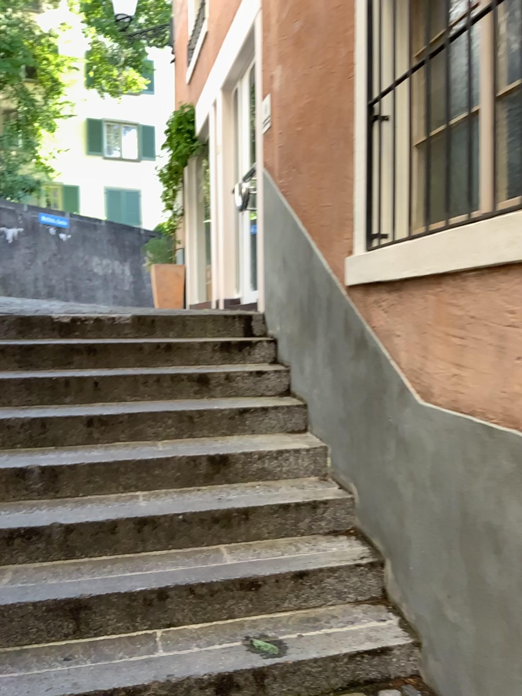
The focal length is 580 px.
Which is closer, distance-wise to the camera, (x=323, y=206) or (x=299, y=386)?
(x=323, y=206)

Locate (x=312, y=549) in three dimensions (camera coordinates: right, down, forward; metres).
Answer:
(0.21, 0.83, 2.38)

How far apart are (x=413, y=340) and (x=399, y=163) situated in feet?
2.52

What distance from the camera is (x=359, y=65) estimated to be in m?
2.45

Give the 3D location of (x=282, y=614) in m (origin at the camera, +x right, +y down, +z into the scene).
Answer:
(0.08, 1.01, 2.21)

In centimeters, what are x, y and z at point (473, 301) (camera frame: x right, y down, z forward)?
(63, -13, 175)

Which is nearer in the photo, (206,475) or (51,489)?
(51,489)

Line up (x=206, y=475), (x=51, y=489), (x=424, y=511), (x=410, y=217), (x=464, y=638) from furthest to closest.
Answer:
(x=206, y=475)
(x=51, y=489)
(x=410, y=217)
(x=424, y=511)
(x=464, y=638)

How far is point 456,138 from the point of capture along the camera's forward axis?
2.11 m

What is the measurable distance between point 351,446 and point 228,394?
0.88m

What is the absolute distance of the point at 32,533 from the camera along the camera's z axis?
2.33 meters

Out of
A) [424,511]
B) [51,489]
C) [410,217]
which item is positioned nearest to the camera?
[424,511]

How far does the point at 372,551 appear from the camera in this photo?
2395 millimetres

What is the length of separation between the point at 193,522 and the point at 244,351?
1.46 meters

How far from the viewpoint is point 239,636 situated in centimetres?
207

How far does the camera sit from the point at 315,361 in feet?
10.1

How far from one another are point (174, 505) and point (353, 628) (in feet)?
2.83

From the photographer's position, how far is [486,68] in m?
1.83

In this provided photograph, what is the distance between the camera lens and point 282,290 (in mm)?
3645

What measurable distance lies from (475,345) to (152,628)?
1496 mm

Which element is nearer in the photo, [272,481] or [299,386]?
[272,481]

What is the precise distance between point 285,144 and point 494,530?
262 centimetres

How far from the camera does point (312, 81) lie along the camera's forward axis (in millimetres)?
3062
